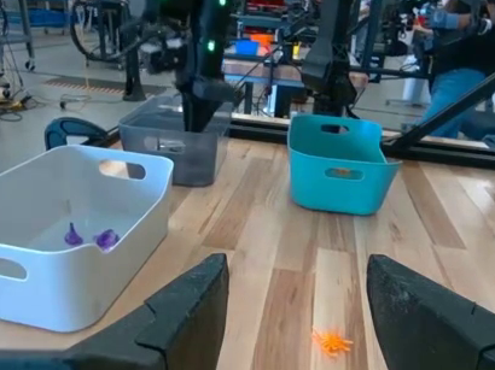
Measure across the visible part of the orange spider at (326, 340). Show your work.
True size: about 3.0 cm
Edge pixels: (312, 332), (345, 351)
Apparent size = sqrt((345 - 312)^2 + (351 - 332)^2) = 38 px
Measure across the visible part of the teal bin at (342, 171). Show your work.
True size: about 13.0 cm
Edge pixels: (290, 158), (396, 172)
Apparent size = sqrt((396 - 290)^2 + (172 - 158)^2) = 107 px
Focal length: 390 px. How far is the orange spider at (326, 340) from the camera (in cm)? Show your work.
Distance from the camera = focal length * true size / apparent size = 390 * 3.0 / 38 = 30.8 cm
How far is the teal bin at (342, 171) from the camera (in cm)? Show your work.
Distance from the camera = focal length * true size / apparent size = 390 * 13.0 / 107 = 47.4 cm
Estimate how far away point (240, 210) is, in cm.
50.8
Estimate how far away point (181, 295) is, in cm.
7.7
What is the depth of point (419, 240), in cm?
47.6
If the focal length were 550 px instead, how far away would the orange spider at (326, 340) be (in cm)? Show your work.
Distance from the camera = focal length * true size / apparent size = 550 * 3.0 / 38 = 43.4 cm
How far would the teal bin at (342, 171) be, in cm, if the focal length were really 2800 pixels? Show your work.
Distance from the camera = focal length * true size / apparent size = 2800 * 13.0 / 107 = 340.2 cm
